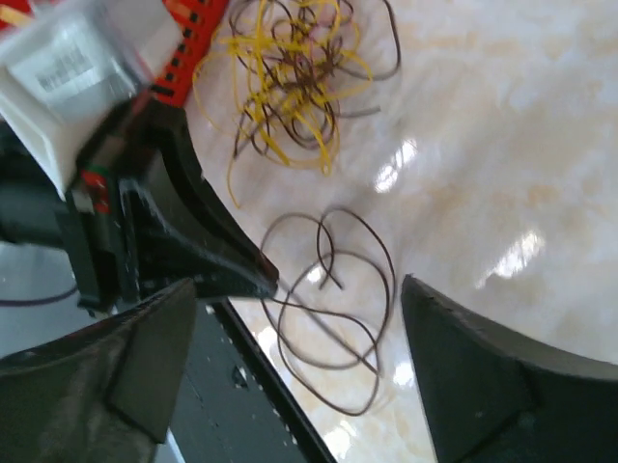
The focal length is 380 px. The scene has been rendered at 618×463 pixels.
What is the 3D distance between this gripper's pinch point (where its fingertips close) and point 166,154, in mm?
90

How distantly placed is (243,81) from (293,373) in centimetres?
25.3

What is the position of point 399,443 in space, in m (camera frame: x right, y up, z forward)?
(0.055, -0.128, 0.230)

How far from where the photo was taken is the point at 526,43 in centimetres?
20.7

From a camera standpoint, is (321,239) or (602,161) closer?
(602,161)

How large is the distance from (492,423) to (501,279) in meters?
0.143

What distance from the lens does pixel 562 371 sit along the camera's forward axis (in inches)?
2.47

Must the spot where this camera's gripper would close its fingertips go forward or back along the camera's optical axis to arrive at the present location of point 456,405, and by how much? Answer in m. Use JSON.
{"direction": "back", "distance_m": 0.052}

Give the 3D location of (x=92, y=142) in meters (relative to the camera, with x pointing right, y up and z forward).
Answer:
(-0.085, 0.036, 0.147)

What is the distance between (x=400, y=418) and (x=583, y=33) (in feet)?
0.772

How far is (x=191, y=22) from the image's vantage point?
0.340m

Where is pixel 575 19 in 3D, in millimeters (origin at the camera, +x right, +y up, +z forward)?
(138, 112, 194)

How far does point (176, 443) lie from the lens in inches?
13.43

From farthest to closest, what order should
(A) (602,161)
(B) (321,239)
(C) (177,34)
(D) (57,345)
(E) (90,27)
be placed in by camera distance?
(B) (321,239) → (A) (602,161) → (C) (177,34) → (E) (90,27) → (D) (57,345)

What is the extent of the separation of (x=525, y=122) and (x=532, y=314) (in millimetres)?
103

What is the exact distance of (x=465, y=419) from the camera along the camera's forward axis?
9.1 cm

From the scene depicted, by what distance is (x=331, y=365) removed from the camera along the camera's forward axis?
0.861ft

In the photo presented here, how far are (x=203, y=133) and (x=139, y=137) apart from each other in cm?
21.6

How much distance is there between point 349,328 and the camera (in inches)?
10.13

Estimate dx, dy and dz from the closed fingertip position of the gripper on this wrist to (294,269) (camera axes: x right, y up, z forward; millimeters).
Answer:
(-7, -6, 139)

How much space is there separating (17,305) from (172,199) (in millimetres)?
590

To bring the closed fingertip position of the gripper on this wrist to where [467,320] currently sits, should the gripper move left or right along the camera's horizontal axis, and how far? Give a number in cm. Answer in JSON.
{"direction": "right", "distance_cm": 4.6}

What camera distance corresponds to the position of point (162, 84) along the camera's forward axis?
354 millimetres

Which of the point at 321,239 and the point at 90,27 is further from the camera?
the point at 321,239

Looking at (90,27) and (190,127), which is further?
(190,127)

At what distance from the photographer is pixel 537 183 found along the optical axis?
19.8 centimetres

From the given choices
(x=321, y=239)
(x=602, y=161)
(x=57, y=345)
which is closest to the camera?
(x=57, y=345)
